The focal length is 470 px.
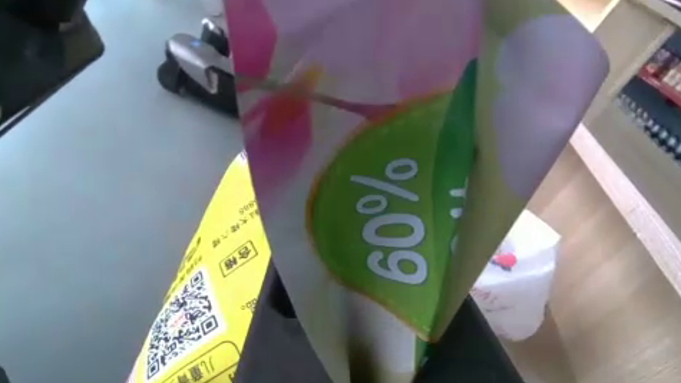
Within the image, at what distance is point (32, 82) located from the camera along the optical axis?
1.391 feet

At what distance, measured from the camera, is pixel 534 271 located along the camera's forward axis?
57.2 centimetres

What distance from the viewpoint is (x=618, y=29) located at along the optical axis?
0.819 meters

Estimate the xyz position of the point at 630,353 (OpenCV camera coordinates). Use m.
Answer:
(0.363, 0.205, 0.612)

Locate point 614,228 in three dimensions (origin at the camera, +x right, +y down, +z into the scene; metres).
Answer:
(0.411, 0.057, 0.737)

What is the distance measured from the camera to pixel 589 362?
2.159ft

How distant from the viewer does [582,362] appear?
671 mm

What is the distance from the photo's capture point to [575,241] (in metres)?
0.805

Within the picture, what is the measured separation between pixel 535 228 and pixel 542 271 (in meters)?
0.083

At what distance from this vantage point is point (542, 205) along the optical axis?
0.912m

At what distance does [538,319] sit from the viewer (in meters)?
0.573

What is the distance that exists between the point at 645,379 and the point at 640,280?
0.133 metres

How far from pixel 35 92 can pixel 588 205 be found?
80.7 cm

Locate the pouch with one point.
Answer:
(403, 191)
